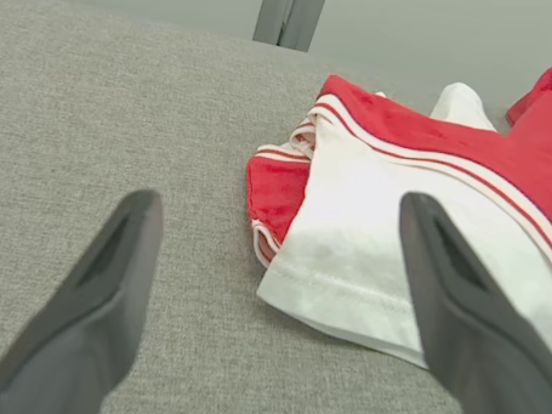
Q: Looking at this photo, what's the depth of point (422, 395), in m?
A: 0.219
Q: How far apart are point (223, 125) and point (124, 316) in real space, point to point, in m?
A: 0.240
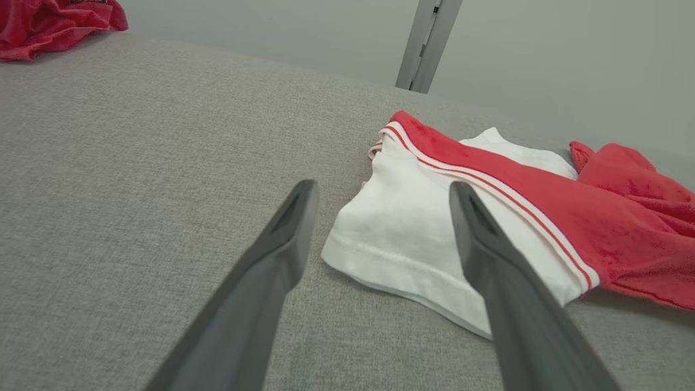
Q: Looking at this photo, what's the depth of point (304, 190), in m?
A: 0.098
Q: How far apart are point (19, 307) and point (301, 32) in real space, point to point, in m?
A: 0.595
